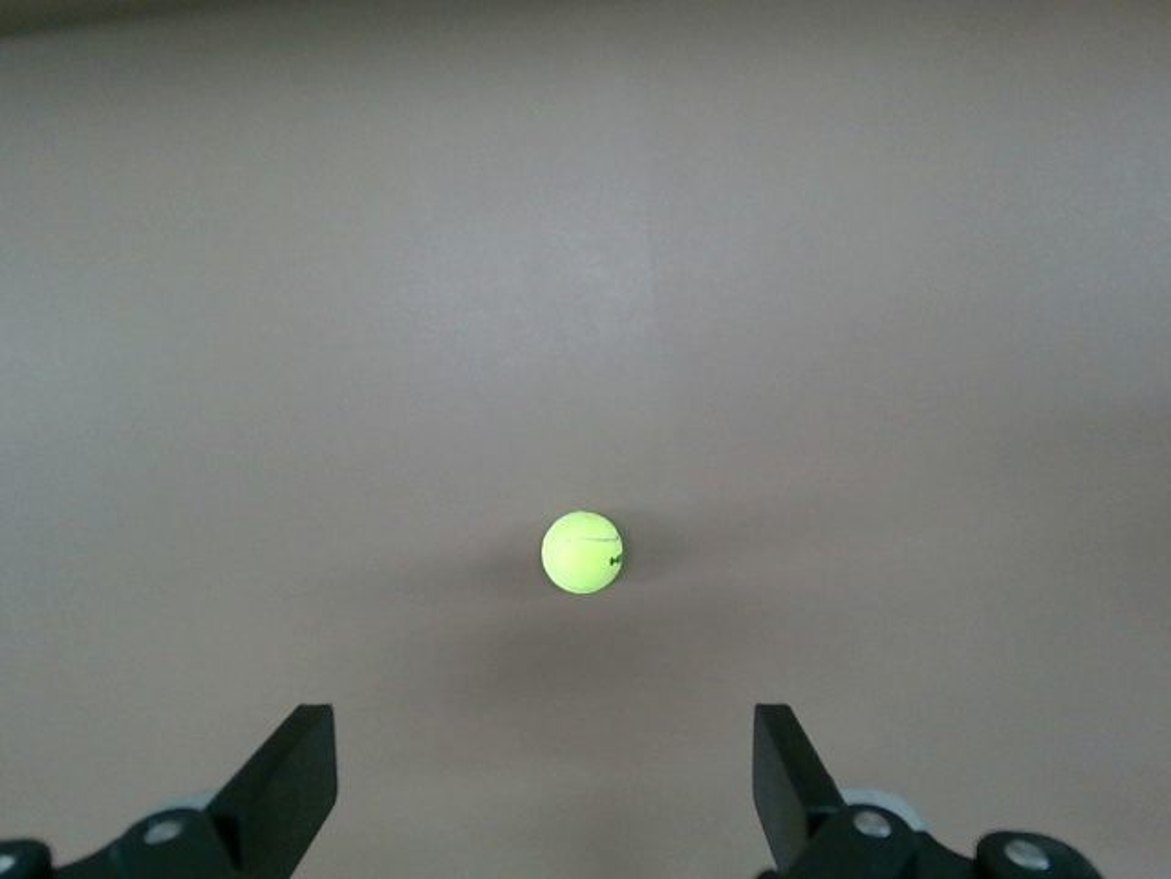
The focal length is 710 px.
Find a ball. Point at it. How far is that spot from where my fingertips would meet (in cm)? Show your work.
Where the fingertips would meet: pixel (546, 715), depth ≈ 16.4 cm
Ball: pixel (582, 541), depth ≈ 55.4 cm
Forward = object depth - fingertip depth = 55.4 - 16.4 = 39.0 cm
Right of the fingertips ≈ 0.4 cm
Down from the fingertips ≈ 1.1 cm
Total distance = sqrt(forward^2 + right^2 + down^2) = sqrt(39.0^2 + 0.4^2 + 1.1^2) = 39.0 cm
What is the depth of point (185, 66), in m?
0.57
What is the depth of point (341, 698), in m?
0.62
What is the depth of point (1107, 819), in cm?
63.6
